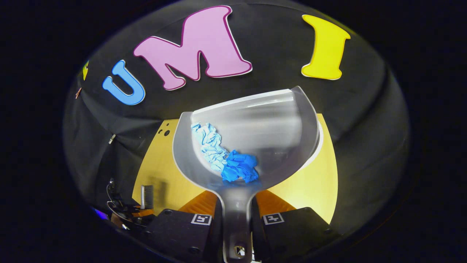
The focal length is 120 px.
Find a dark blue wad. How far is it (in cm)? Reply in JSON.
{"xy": [239, 168], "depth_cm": 15.3}
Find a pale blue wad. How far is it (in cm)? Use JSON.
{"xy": [208, 144], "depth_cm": 18.8}
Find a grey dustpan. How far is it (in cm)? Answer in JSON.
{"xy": [273, 120], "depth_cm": 17.3}
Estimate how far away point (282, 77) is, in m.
0.32
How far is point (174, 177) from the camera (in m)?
0.53
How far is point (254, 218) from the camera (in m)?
0.07
